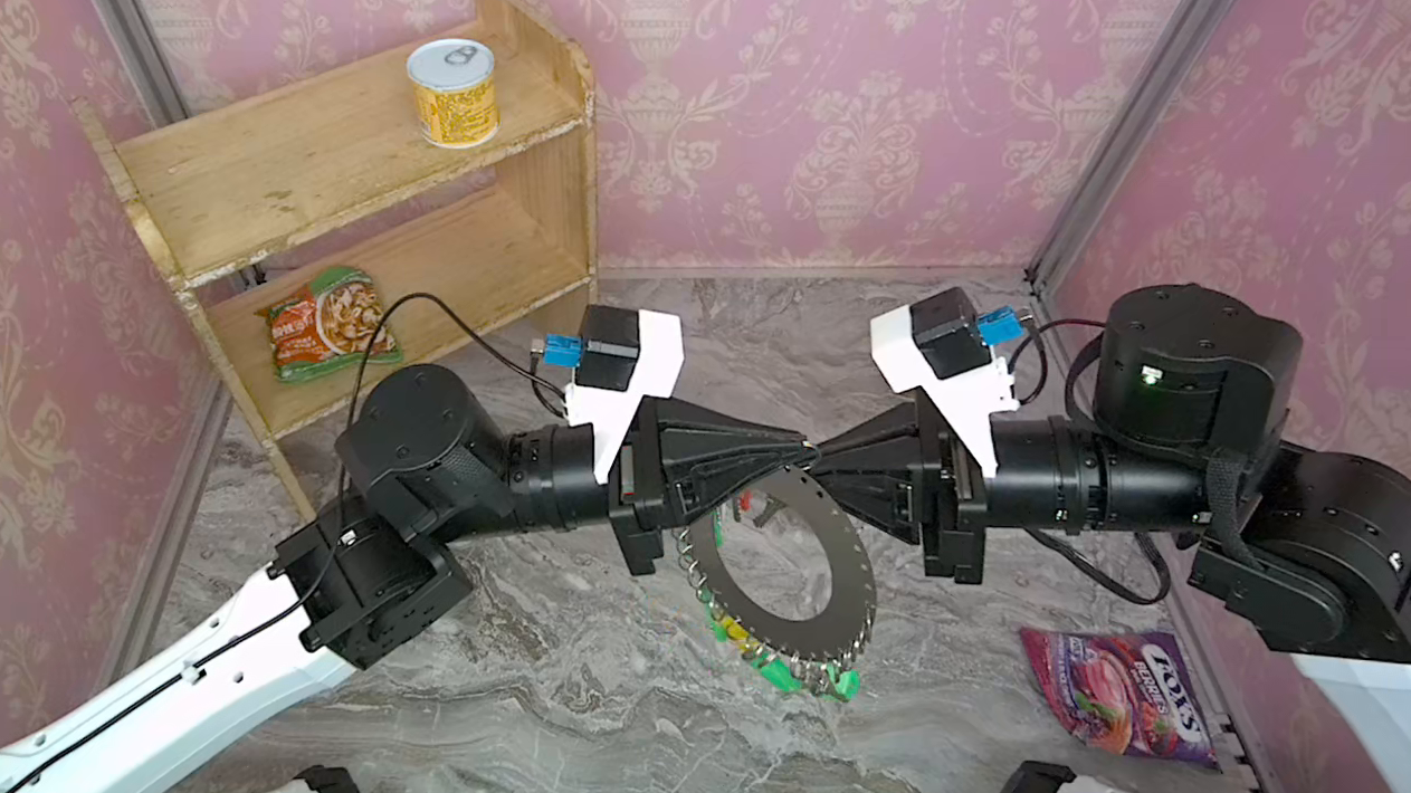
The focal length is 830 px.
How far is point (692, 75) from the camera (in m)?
1.021
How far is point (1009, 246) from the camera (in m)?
1.241
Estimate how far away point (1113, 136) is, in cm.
106.8
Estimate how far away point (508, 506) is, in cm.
44.6
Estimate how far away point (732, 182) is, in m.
1.145
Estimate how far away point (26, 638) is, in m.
0.796
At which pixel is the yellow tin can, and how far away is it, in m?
(455, 84), 0.704 m
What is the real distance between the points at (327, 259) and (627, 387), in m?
0.667
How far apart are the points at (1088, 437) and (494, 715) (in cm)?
63.6
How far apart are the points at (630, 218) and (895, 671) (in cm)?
67.5
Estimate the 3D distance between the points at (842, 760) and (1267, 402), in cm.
60.0
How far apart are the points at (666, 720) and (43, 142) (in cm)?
85.1
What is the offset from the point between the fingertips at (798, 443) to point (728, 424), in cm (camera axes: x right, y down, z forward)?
-3.8, -1.1, -0.6
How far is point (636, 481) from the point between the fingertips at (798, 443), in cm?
9.6
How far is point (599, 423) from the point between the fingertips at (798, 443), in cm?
10.8
